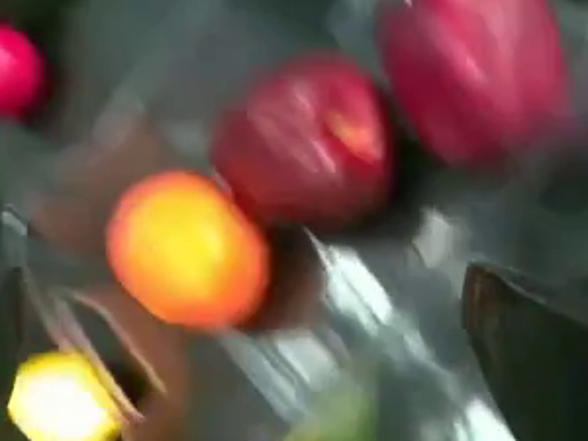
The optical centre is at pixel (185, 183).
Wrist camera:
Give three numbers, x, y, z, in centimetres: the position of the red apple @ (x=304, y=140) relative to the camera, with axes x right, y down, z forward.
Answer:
(4.4, -1.8, 26.7)
